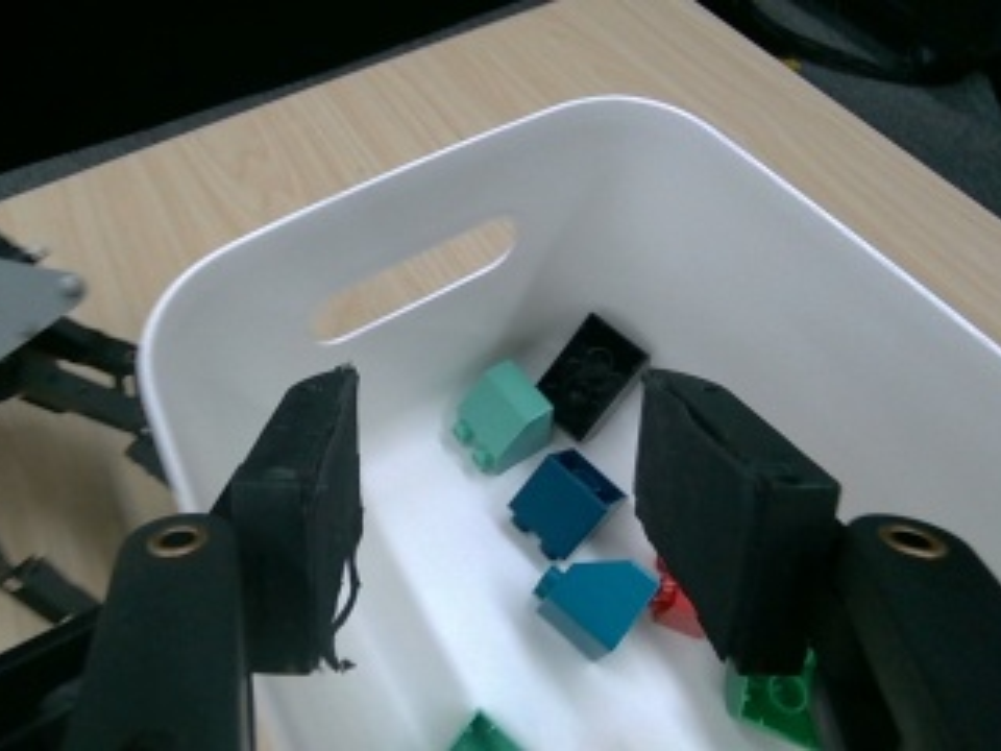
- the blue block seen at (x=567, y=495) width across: 3.7 centimetres.
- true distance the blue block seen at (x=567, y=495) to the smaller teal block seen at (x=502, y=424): 4.1 centimetres.
